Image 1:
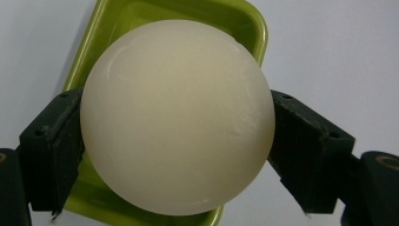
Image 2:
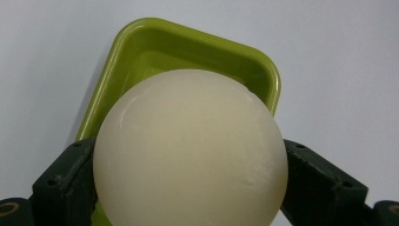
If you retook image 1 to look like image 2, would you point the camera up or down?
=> up
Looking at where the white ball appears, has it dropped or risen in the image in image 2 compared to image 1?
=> dropped
